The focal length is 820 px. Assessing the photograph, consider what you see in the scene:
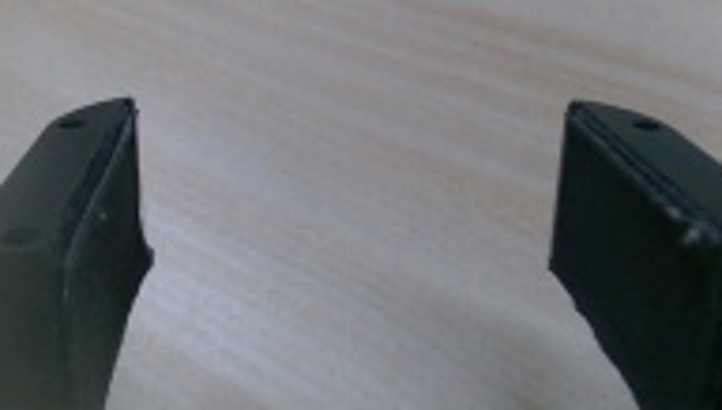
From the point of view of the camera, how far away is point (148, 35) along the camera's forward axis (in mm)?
168

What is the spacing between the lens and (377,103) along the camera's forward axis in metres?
0.157

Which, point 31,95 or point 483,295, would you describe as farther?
point 31,95

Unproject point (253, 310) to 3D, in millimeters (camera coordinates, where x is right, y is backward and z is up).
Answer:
(-18, -137, -17)

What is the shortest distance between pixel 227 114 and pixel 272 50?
0.018m

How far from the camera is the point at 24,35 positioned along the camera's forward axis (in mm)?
170

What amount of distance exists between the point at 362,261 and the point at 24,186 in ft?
0.238

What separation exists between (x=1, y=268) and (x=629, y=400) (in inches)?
3.76

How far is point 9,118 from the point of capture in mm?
159

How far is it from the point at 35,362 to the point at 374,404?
0.069 meters

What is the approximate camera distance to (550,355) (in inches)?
5.21

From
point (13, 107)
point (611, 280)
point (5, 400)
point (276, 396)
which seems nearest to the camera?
point (5, 400)

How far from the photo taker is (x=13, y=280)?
0.219ft

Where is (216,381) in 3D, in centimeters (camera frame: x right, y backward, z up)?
(-2.3, -13.2, -2.8)

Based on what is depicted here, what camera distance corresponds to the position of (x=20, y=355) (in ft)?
0.226

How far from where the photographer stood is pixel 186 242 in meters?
0.144

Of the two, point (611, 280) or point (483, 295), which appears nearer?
point (611, 280)

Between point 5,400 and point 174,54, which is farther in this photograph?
point 174,54

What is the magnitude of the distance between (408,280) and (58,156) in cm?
7.0

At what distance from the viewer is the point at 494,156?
0.492ft

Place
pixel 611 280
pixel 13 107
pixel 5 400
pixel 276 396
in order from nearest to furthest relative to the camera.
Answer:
pixel 5 400 < pixel 611 280 < pixel 276 396 < pixel 13 107

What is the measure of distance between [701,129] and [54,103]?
123mm

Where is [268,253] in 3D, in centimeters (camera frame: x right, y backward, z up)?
(-1.6, -14.2, -0.8)
